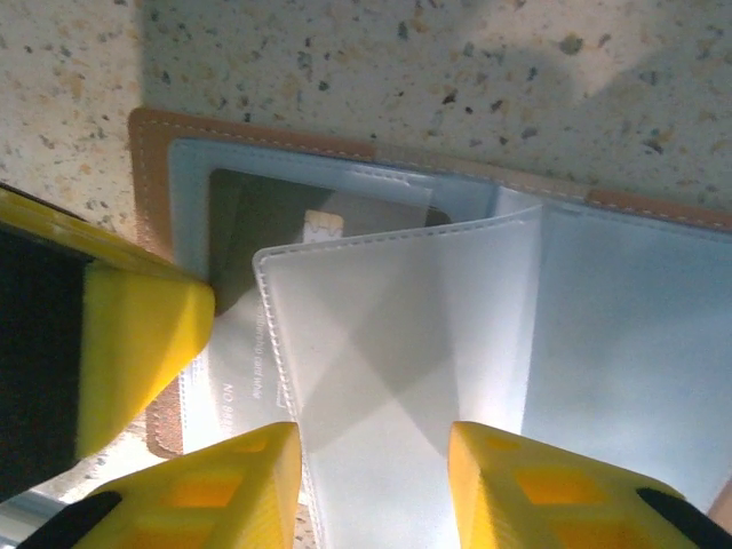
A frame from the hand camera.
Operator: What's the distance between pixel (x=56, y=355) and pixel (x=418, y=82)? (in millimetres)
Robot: It comes to 80 millimetres.
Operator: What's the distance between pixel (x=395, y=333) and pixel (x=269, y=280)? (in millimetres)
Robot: It comes to 30 millimetres.
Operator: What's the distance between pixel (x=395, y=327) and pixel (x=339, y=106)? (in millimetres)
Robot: It comes to 49 millimetres.
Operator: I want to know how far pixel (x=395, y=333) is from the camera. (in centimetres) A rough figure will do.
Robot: That's 10 centimetres.
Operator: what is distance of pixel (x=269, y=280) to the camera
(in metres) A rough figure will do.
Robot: It's about 0.10 metres away.
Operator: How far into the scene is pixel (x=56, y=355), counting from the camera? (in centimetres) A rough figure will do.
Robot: It's roughly 7 centimetres from the lens.
